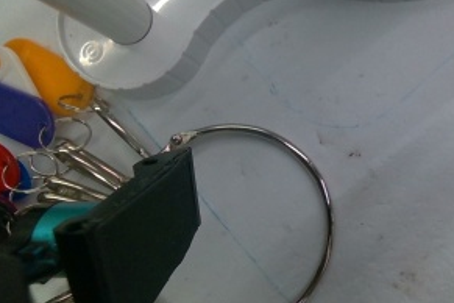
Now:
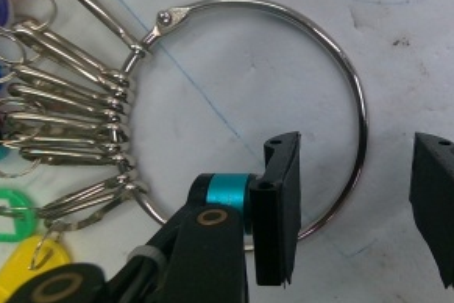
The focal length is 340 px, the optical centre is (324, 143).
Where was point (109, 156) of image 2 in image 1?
hidden
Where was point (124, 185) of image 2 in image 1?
hidden
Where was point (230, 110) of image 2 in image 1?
[222, 208]
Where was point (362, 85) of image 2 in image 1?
[327, 186]
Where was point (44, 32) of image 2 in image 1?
[79, 151]
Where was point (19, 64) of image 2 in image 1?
[52, 176]
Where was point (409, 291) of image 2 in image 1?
out of view
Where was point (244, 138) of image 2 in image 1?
[233, 232]
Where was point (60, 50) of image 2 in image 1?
[87, 164]
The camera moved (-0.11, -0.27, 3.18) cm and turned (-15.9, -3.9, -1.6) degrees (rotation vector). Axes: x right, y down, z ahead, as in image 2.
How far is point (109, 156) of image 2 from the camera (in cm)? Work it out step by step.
Match in image 1: hidden, so can't triangulate
Depth by eye ≈ 11.8 cm
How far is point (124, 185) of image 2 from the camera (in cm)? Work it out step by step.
Match in image 1: hidden, so can't triangulate
Depth by eye ≈ 12.1 cm
